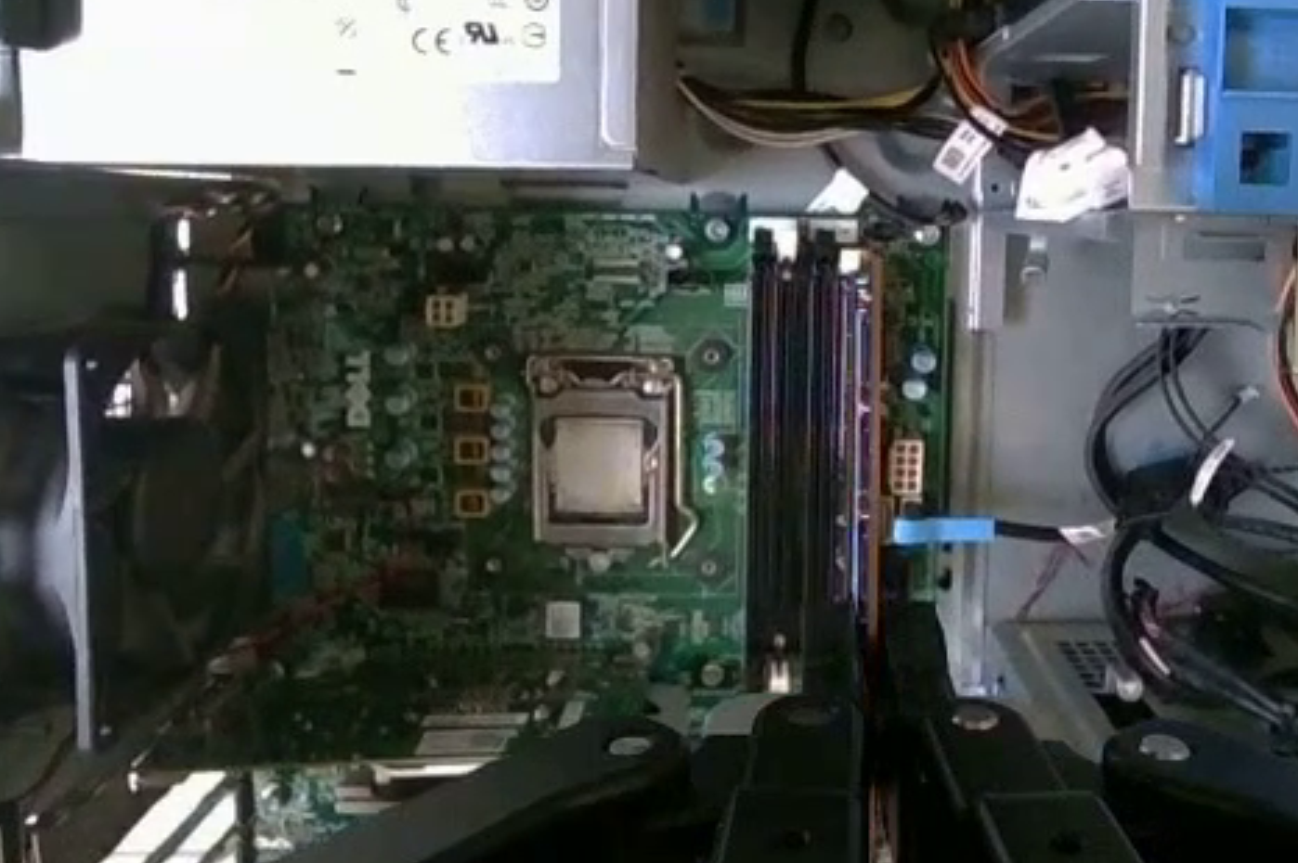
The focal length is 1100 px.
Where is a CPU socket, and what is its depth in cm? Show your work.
Position in the image: (603, 410)
Edges: (606, 357), (613, 546)
Span in the image = √((613 - 606)² + (546 - 357)²) = 189 px
Actual span ≈ 6.5 cm
Depth = focal length · actual span / span in the image = 1100 · 6.5 / 189 = 37.8 cm
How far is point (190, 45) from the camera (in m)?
0.228
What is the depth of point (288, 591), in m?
0.381
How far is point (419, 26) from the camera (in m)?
0.229
